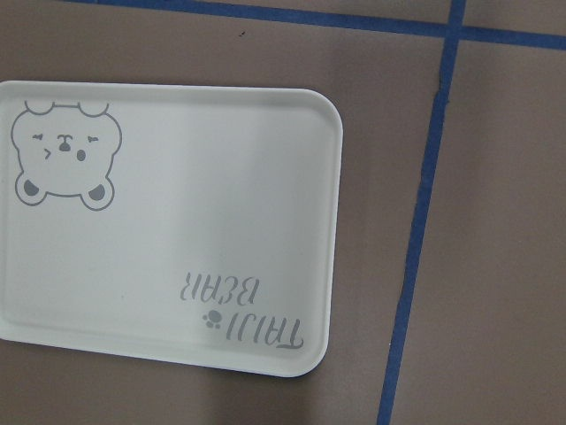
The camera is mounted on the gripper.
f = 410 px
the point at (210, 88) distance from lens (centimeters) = 32.4
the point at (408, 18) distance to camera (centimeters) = 30.6
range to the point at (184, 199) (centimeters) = 33.5
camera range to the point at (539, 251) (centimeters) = 30.1
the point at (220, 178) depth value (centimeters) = 33.0
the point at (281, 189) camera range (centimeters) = 32.3
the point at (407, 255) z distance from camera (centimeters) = 31.3
